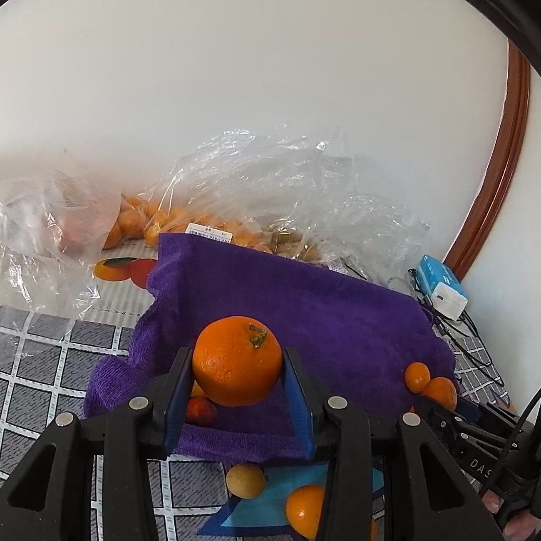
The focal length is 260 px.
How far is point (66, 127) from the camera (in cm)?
26.2
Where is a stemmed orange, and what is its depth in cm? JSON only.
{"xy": [237, 361], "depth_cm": 9.8}
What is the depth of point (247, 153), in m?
0.29
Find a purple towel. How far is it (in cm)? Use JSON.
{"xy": [325, 308], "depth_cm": 29.3}
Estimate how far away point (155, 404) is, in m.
0.07
